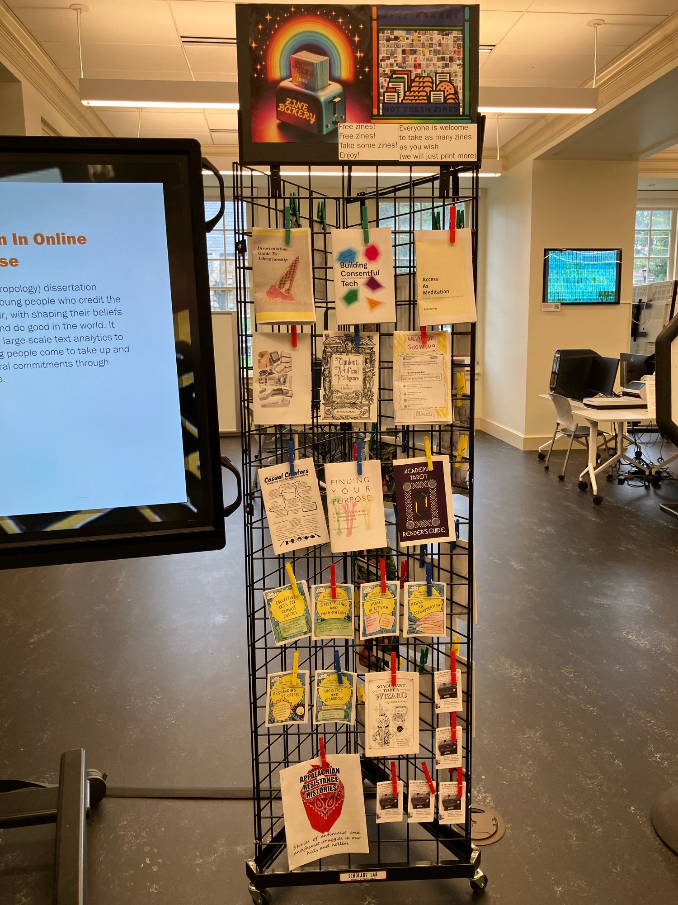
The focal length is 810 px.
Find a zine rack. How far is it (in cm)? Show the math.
Location: (358, 565)
Opposite edges: (347, 169), (363, 880)
Size in pixels = √((363 − 347)² + (880 − 169)²) = 711 px
Physical size ≈ 183.8 cm
Distance = focal length × physical size / size in pixels = 810 × 183.8 / 711 = 209.4 cm
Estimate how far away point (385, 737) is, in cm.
203.4
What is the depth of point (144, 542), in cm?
173.1
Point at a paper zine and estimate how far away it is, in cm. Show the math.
Location: (363, 276)
Opposite edges: (360, 229), (366, 322)
Size in pixels = √((366 − 360)² + (322 − 229)²) = 93 px
Physical size ≈ 22.0 cm
Distance = focal length × physical size / size in pixels = 810 × 22.0 / 93 = 191.6 cm
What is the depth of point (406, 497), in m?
1.99
